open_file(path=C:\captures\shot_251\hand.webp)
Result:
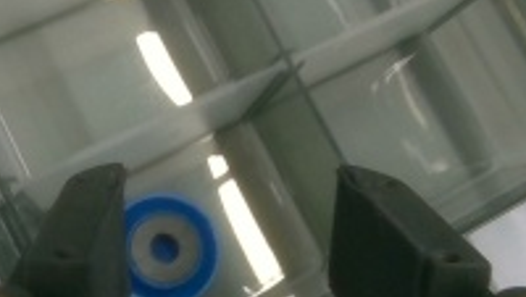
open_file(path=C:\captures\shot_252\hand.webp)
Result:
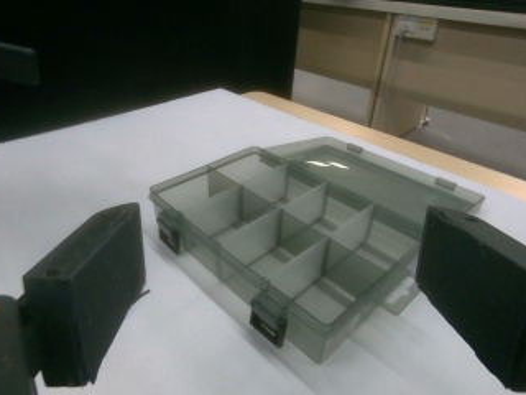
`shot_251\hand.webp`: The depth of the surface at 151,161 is 150 millimetres.
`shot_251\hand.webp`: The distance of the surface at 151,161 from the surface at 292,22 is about 60 millimetres.
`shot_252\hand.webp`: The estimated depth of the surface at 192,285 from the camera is 271 millimetres.
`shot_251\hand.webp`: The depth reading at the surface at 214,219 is 153 millimetres.
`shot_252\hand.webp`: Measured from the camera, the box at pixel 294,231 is 288 millimetres away.
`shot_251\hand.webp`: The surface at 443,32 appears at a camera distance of 183 millimetres.
